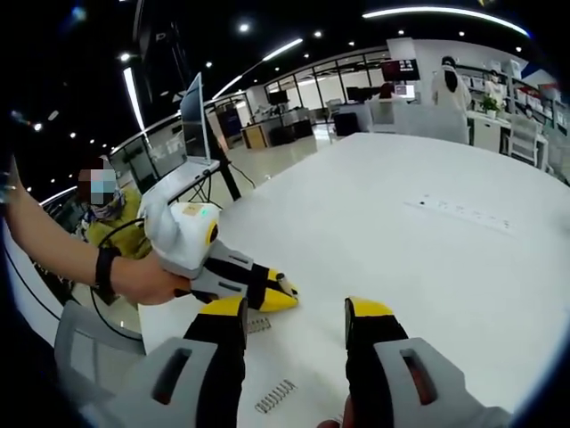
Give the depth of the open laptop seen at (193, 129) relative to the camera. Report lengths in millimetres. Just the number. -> 450
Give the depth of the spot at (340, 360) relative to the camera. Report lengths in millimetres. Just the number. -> 161
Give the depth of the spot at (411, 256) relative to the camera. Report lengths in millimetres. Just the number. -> 247
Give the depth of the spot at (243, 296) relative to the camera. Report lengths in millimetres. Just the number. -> 195
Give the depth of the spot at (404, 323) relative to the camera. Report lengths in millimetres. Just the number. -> 172
